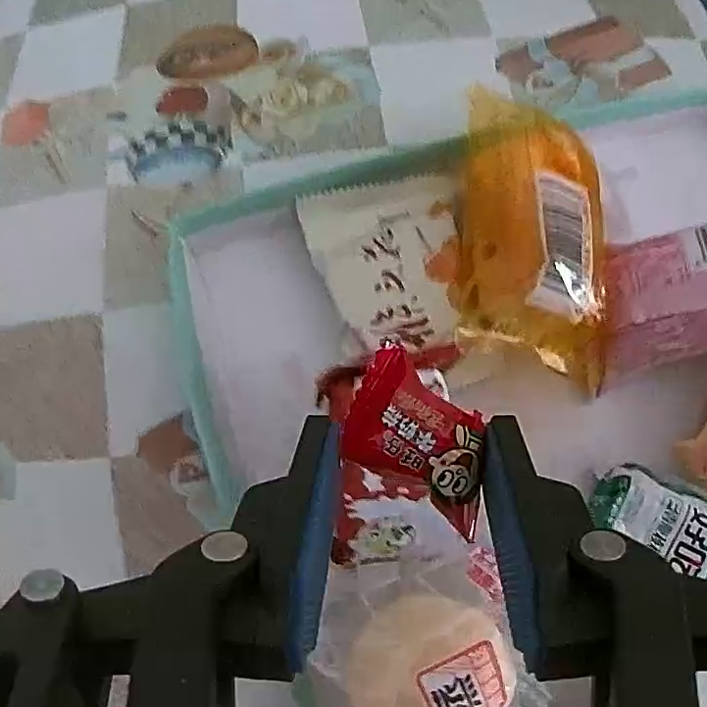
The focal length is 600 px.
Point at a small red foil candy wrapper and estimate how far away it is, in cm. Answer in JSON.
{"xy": [413, 440], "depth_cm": 11.8}
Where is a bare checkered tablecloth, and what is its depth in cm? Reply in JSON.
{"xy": [35, 352], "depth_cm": 22.1}
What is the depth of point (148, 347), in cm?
22.7
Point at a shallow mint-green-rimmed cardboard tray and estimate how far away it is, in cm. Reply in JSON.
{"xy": [202, 381], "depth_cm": 20.4}
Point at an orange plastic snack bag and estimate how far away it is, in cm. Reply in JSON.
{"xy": [530, 244], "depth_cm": 19.5}
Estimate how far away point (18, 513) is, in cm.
19.6
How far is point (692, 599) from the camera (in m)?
0.068
